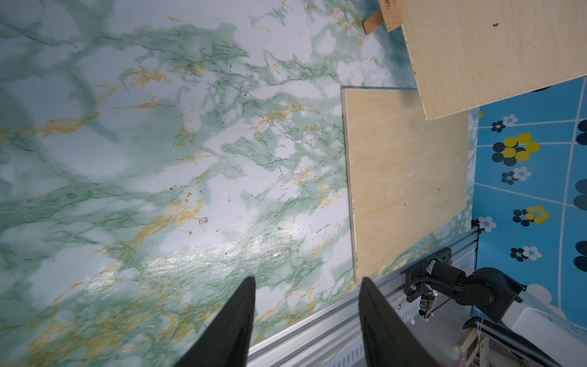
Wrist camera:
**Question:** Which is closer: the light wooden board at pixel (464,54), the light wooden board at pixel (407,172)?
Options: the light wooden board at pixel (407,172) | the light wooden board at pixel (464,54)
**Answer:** the light wooden board at pixel (464,54)

